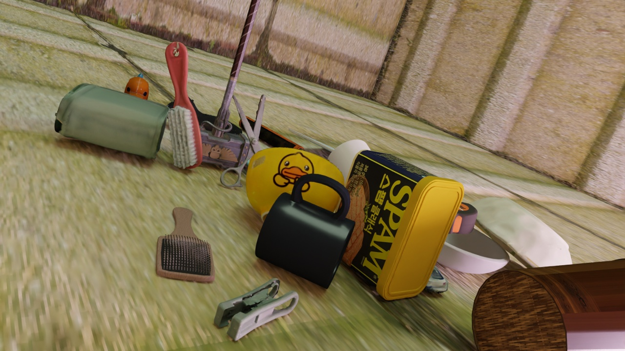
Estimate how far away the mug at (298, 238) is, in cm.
43.9
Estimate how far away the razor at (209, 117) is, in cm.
79.6
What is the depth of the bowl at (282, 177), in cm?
52.6
